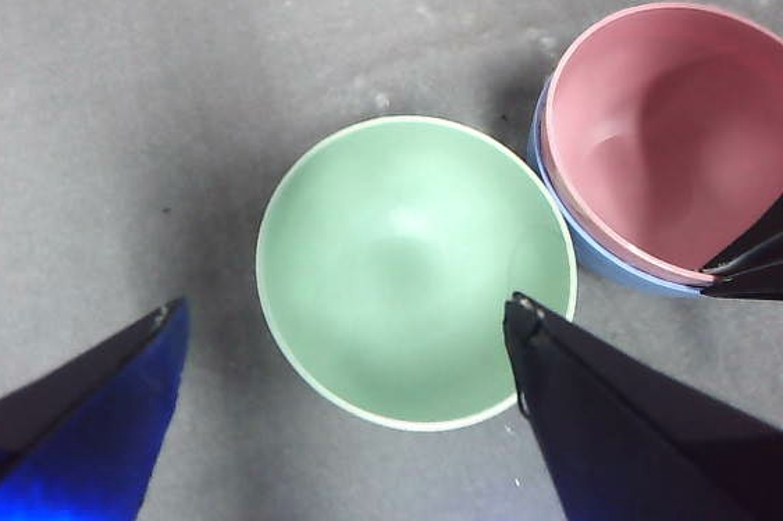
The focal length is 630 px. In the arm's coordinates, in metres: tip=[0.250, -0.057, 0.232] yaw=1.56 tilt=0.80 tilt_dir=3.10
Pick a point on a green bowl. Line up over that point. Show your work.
Green bowl: at (415, 273)
Going straight down, the gripper lands at: (340, 405)
Error right in the image: about 0.044 m
Error up in the image: about 0.078 m
Image right, in the arm's axes = (cos(yaw), sin(yaw)) = (cos(1.56), sin(1.56)) = (0.011, 1.000)
Image up, in the arm's axes = (-sin(yaw), cos(yaw)) = (-1.000, 0.011)
Move = error right * image right + error up * image up = 0.044 * (0.011, 1.000) + 0.078 * (-1.000, 0.011) = (-0.078, 0.045) m
New position = tip + move = (0.250, -0.057) + (-0.078, 0.045) = (0.172, -0.012) m
Distance to move = sqrt((-0.078)^2 + 0.045^2) = 0.090 m
Lined up before the move (within 0.02 m)? 0.090 >= 0.02, so no
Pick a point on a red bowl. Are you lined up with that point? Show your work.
Red bowl: at (658, 139)
Going straight down, the gripper lands at: (340, 405)
Error right in the image: about 0.198 m
Error up in the image: about 0.162 m
Image right, in the arm's axes = (cos(yaw), sin(yaw)) = (cos(1.56), sin(1.56)) = (0.011, 1.000)
Image up, in the arm's axes = (-sin(yaw), cos(yaw)) = (-1.000, 0.011)
Move = error right * image right + error up * image up = 0.198 * (0.011, 1.000) + 0.162 * (-1.000, 0.011) = (-0.160, 0.200) m
New position = tip + move = (0.250, -0.057) + (-0.160, 0.200) = (0.090, 0.143) m
Distance to move = sqrt((-0.160)^2 + 0.200^2) = 0.256 m
Lined up (within 0.02 m)? 0.256 >= 0.02, so no
